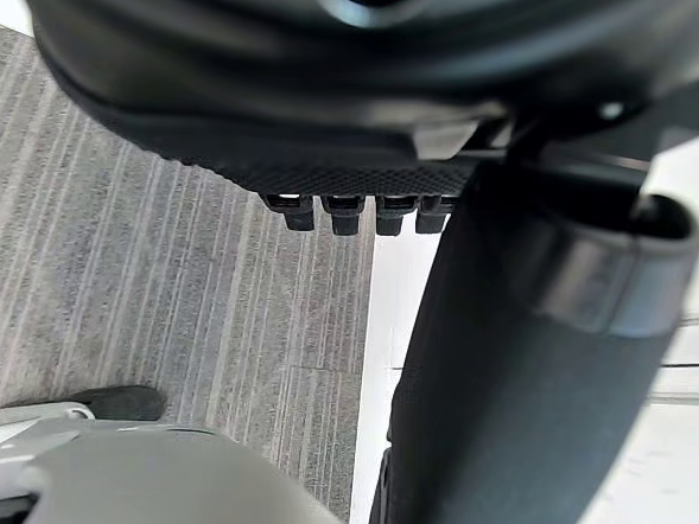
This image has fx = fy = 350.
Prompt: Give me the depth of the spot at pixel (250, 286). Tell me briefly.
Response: Depth: 65.2 cm.

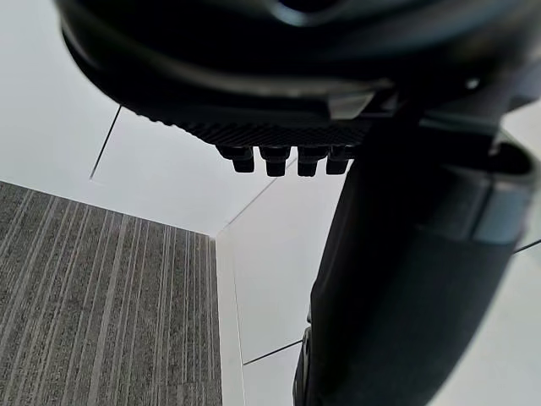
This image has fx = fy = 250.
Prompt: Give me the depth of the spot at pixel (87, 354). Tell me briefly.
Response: Depth: 51.1 cm.

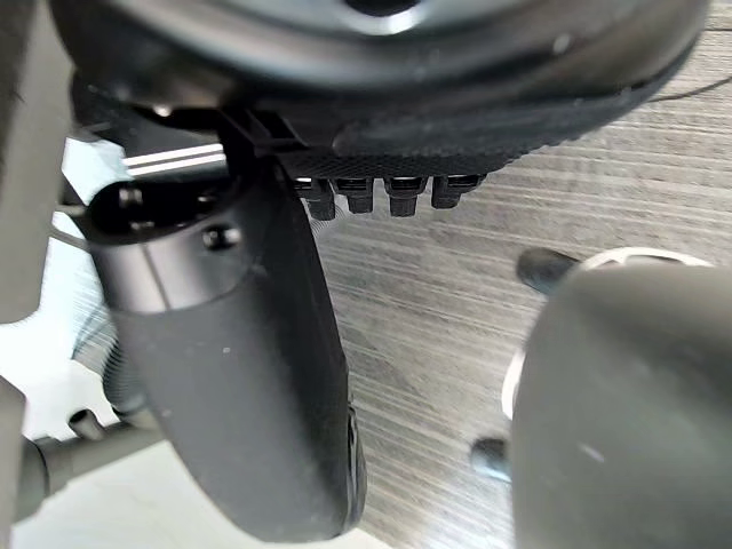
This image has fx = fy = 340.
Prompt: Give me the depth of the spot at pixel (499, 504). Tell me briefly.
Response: Depth: 62.4 cm.

